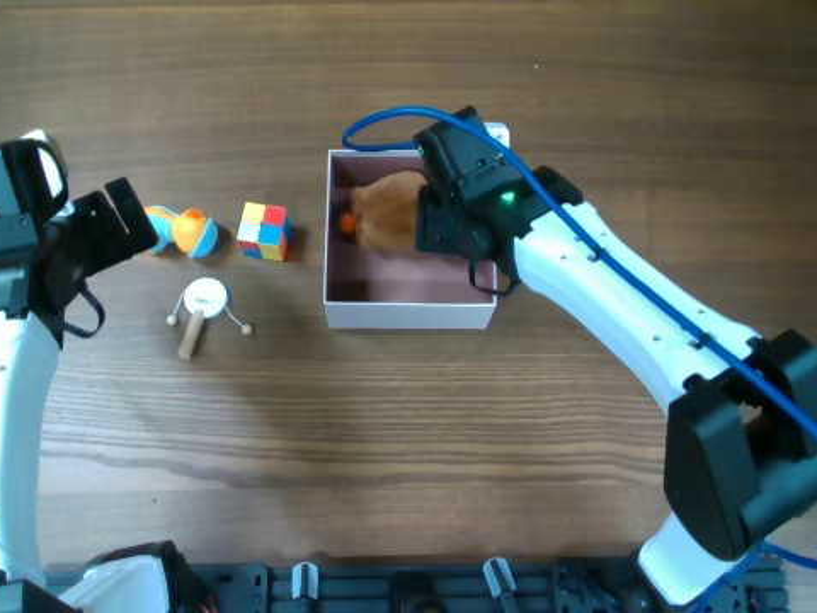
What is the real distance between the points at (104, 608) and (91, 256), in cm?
28.8
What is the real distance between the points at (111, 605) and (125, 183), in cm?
35.9
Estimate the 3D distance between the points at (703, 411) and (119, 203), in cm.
52.4
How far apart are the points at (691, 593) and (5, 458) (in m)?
0.524
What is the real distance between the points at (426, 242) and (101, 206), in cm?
30.3
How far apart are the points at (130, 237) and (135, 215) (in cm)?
2.1
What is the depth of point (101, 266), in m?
0.697
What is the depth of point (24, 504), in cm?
45.3
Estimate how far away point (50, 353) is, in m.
0.520
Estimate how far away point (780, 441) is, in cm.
47.3
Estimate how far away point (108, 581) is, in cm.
59.6
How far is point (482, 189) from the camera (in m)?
0.640
